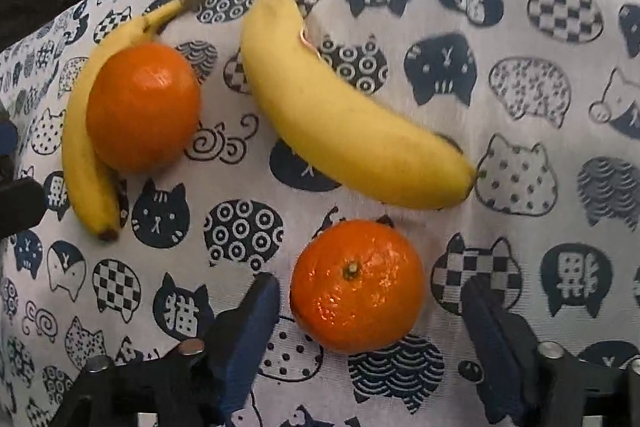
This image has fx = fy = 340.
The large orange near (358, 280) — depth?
roughly 99 millimeters
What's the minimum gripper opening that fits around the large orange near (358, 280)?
roughly 44 millimeters
